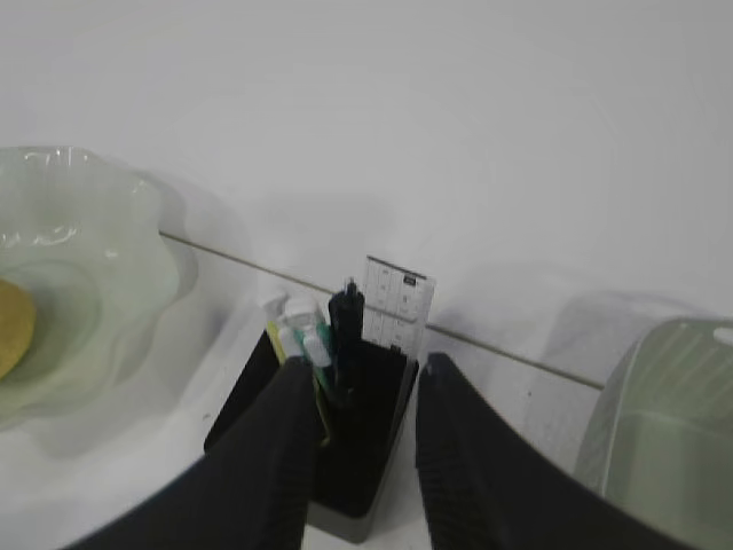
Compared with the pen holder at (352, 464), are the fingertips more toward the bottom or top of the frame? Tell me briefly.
The fingertips are nearer the top of the frame than the pen holder at (352, 464).
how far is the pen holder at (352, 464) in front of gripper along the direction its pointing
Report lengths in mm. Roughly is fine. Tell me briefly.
145mm more.
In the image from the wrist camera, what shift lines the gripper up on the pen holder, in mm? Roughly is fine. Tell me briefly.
Correction is 4mm left and 171mm down.
